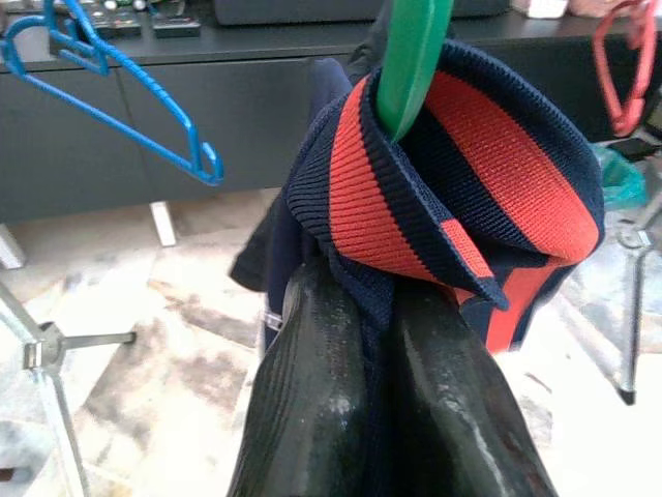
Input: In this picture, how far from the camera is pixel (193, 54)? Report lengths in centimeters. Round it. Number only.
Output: 80
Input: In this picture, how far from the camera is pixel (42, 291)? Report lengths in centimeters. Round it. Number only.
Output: 102
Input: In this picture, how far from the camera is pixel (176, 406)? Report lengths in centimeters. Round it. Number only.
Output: 84
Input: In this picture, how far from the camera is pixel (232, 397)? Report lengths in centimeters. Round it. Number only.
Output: 86
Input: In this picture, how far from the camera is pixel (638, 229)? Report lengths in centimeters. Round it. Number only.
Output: 83
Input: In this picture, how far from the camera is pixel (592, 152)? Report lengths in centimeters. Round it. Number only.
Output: 7
